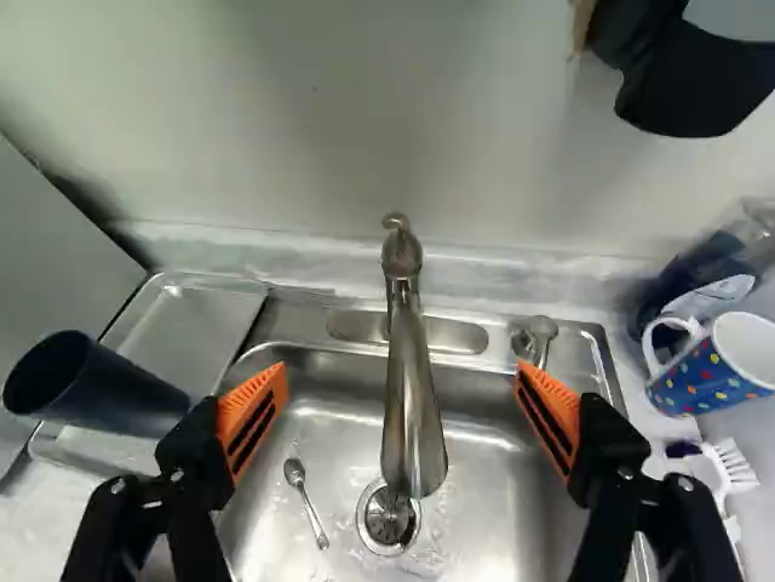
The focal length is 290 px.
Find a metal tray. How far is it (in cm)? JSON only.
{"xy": [194, 327], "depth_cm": 49.6}
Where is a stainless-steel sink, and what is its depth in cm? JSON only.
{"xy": [484, 535], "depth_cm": 48.2}
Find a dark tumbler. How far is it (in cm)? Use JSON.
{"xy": [92, 382], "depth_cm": 28.0}
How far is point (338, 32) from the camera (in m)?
0.258
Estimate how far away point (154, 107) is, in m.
0.339
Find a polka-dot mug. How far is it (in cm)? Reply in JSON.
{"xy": [710, 370], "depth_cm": 29.6}
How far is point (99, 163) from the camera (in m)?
0.417
